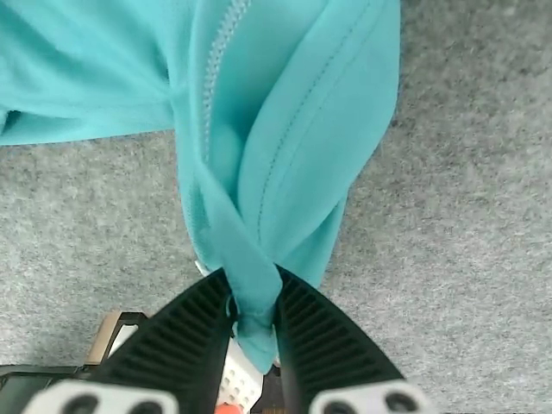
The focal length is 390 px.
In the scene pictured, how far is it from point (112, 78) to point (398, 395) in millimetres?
146

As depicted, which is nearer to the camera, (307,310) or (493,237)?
(307,310)

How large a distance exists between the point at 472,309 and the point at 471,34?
153 mm

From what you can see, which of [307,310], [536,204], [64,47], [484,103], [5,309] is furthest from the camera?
[5,309]

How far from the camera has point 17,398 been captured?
0.863 ft

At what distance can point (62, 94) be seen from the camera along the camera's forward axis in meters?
0.156

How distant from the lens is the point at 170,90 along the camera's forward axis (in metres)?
0.151

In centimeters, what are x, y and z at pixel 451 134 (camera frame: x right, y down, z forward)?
(7.7, -3.4, 18.1)

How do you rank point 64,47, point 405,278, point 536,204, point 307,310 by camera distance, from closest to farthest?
point 307,310, point 64,47, point 536,204, point 405,278

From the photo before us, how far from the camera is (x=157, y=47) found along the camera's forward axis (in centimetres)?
14.4

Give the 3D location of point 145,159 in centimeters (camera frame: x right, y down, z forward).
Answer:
(-7.0, -2.4, 19.6)

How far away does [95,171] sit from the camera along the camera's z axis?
0.201 m

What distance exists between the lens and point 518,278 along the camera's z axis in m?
0.218

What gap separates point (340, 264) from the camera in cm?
22.0

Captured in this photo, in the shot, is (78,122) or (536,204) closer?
(78,122)

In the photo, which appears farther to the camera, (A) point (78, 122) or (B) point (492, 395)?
(B) point (492, 395)

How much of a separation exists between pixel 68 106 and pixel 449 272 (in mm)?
206

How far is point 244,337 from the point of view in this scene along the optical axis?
0.411ft

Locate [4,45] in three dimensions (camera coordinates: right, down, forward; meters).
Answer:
(-0.107, -0.062, 0.148)

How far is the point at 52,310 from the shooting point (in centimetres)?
25.1

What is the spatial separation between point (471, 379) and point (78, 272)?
26.0 centimetres

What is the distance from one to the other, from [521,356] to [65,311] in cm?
29.2

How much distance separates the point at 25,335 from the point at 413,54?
0.963 feet
